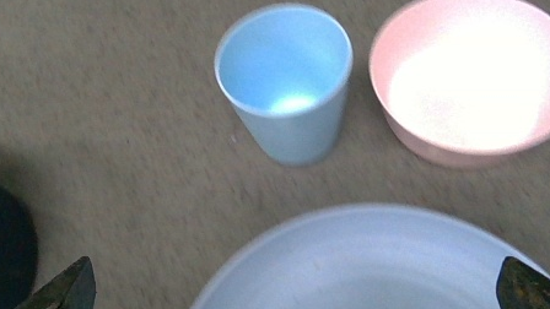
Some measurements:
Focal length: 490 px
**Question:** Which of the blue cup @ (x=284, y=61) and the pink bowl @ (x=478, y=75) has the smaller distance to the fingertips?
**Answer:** The blue cup is the nearer one.

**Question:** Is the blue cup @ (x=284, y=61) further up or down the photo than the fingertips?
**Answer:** In the photo, the blue cup @ (x=284, y=61) appears further up.

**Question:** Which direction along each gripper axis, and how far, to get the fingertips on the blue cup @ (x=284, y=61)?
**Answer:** In the end effector's own frame, reaching the blue cup @ (x=284, y=61) takes a move of 16 mm to the right, 32 mm down and 227 mm forward.

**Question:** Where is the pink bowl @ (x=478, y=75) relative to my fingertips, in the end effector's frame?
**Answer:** It's 150 mm to the right, 46 mm down and 241 mm forward in the gripper's frame.

